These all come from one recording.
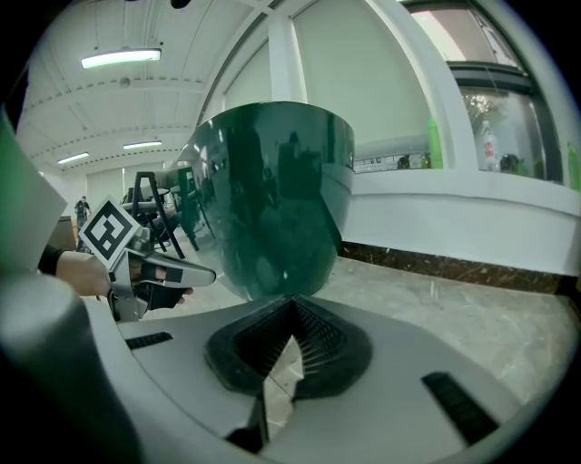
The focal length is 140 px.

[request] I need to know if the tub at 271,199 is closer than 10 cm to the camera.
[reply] No.
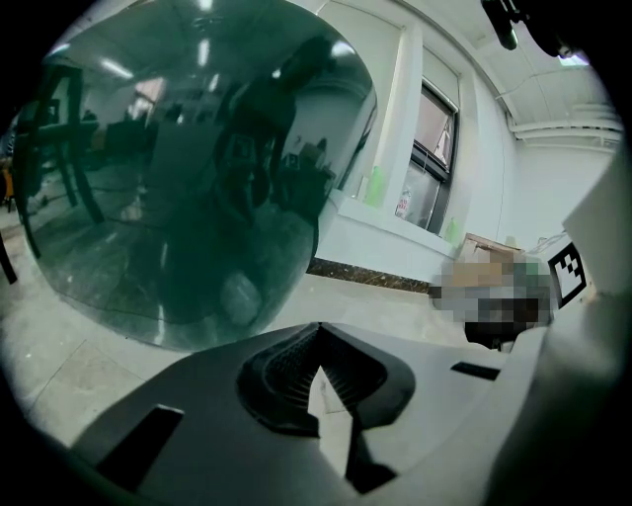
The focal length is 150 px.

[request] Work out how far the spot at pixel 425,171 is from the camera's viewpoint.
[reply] 106.5 cm.
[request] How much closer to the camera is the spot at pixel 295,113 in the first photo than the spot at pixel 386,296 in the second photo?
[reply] 53.2 cm.
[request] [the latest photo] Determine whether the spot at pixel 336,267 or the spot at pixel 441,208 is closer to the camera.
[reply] The spot at pixel 336,267.
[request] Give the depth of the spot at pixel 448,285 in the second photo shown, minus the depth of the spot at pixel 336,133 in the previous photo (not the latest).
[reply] 64.0 cm.
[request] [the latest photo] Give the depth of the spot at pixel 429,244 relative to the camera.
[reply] 84.3 cm.
